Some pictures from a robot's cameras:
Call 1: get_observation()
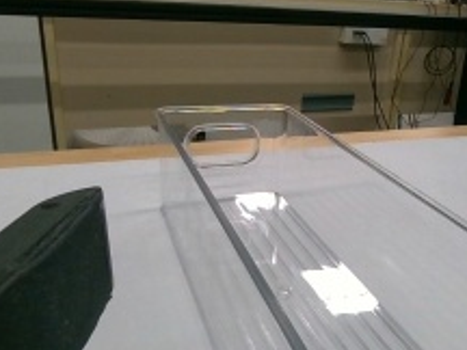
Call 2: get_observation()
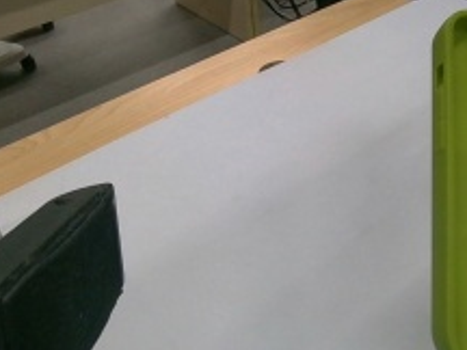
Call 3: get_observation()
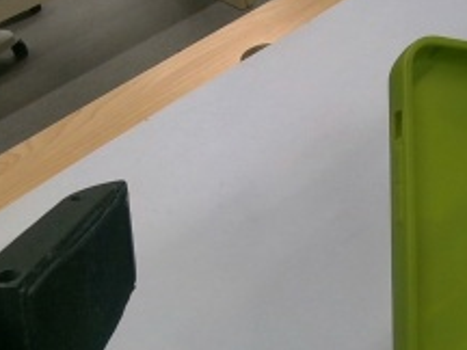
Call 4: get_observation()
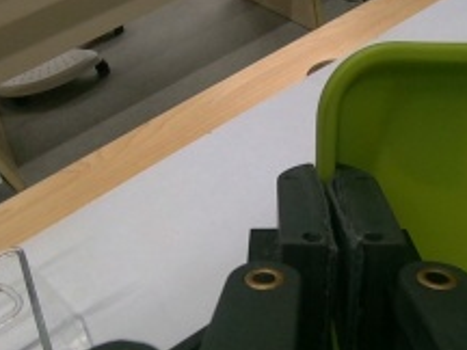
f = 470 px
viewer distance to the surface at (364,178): 0.09 meters
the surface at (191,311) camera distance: 0.30 meters
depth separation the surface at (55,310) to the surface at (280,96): 0.14 meters
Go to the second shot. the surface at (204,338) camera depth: 0.28 meters
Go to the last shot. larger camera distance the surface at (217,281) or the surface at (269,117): the surface at (269,117)
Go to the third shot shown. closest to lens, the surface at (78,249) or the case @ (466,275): the surface at (78,249)
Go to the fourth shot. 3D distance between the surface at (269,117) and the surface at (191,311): 0.19 meters
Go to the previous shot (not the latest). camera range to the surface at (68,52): 1.79 meters
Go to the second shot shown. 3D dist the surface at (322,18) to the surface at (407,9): 0.11 meters
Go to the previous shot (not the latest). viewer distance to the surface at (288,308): 0.28 meters
